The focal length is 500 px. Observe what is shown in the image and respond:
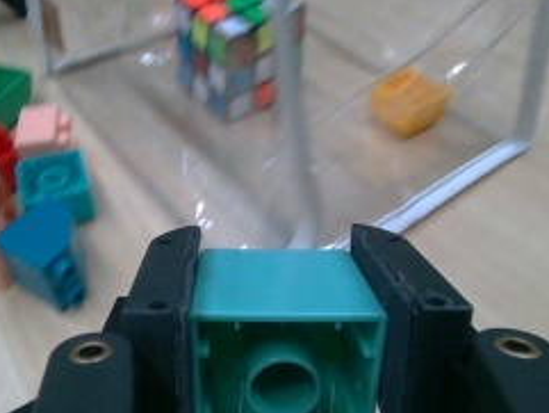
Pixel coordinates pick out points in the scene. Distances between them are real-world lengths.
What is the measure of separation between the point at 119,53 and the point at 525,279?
0.975 feet

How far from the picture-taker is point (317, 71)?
353 millimetres

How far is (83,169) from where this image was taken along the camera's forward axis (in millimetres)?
235

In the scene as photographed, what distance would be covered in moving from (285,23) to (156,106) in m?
0.211

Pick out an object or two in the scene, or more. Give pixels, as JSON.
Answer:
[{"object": "teal brick", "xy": [283, 370]}]

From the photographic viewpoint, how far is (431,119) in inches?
12.06

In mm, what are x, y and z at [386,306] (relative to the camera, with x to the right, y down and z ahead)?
(19, 17, 84)

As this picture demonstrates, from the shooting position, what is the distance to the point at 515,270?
23.4 cm

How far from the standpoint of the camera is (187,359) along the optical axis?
76mm

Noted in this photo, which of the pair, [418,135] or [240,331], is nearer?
[240,331]

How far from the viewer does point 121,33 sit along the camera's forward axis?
0.383m

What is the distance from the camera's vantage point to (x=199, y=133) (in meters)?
0.296

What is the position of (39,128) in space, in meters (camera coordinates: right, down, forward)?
(-0.118, -0.039, 0.241)

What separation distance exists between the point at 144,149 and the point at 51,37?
103 millimetres

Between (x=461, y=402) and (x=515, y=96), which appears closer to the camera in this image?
(x=461, y=402)

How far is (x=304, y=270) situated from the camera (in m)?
0.100

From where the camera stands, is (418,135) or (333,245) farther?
(418,135)

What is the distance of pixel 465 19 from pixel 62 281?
378 millimetres
